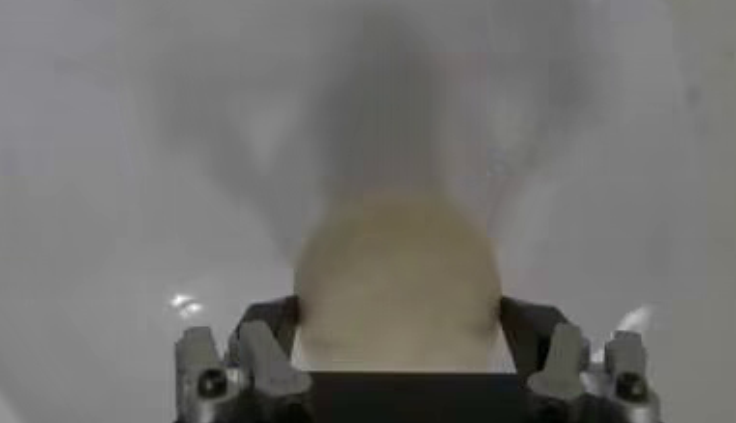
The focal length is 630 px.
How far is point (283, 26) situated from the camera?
26.7cm

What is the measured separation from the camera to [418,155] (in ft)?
0.924

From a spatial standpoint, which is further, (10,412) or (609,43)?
(609,43)

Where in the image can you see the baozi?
(396, 271)

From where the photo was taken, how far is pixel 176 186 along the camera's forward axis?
268 millimetres

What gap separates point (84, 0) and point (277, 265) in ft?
0.442

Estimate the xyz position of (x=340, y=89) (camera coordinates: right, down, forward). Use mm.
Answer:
(-12, -53, 274)

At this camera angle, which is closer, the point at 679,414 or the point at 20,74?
the point at 20,74

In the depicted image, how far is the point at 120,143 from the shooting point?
0.263 meters

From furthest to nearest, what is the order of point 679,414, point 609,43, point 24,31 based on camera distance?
point 679,414
point 609,43
point 24,31

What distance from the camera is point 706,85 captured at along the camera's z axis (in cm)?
29.8

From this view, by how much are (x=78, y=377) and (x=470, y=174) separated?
184 mm

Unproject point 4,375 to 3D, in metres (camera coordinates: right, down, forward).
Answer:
(-0.140, 0.063, 0.249)

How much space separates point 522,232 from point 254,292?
12.3 cm

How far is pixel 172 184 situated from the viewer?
26.8cm

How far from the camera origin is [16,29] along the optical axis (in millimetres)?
244

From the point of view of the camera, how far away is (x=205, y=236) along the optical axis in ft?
0.890

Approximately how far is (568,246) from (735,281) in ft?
0.300
